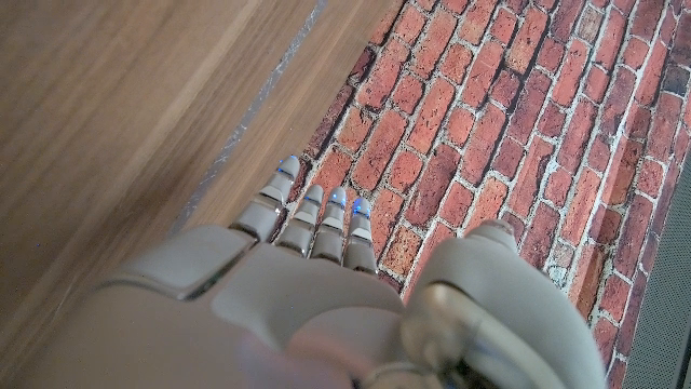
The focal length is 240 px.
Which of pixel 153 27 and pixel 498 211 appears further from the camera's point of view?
pixel 498 211

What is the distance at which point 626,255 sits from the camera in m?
0.555

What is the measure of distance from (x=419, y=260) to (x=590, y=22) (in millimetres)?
760

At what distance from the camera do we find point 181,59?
14.3 cm

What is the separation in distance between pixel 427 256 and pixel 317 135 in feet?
1.106

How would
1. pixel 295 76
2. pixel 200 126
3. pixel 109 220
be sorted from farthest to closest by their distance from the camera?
pixel 295 76 → pixel 200 126 → pixel 109 220

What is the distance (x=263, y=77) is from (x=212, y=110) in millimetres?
67

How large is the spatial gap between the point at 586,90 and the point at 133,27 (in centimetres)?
88.8

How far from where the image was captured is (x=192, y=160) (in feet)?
0.652

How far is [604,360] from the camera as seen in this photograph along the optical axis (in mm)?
524

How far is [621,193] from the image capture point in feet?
1.929

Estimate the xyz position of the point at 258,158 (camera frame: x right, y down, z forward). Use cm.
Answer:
(-12.0, -5.4, 31.6)

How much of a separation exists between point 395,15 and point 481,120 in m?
0.312

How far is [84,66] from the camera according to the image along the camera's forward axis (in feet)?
0.336

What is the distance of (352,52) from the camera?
477mm

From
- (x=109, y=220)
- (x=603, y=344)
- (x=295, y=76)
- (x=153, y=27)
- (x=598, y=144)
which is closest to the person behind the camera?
(x=153, y=27)

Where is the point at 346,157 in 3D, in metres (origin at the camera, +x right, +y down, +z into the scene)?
(-0.009, -0.092, 0.522)

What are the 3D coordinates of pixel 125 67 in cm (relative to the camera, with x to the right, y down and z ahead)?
(-11.0, -6.1, 11.7)

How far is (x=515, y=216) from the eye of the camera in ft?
1.806

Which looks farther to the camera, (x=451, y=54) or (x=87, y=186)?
(x=451, y=54)

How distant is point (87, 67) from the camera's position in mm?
104

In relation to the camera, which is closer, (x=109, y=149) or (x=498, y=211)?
(x=109, y=149)

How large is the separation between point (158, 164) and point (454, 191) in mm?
522
